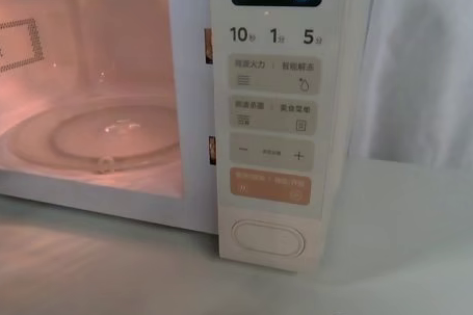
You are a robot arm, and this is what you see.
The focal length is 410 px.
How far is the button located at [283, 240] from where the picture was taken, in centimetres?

Approx. 31.3 cm.

